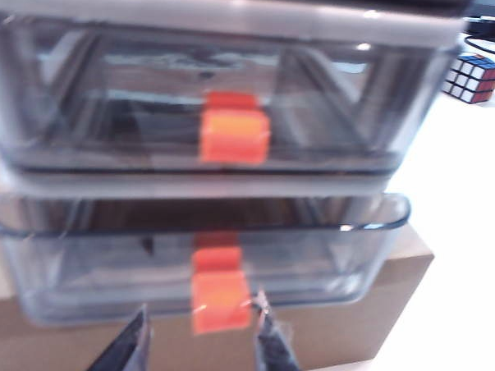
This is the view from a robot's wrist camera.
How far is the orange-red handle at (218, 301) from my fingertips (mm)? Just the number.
18
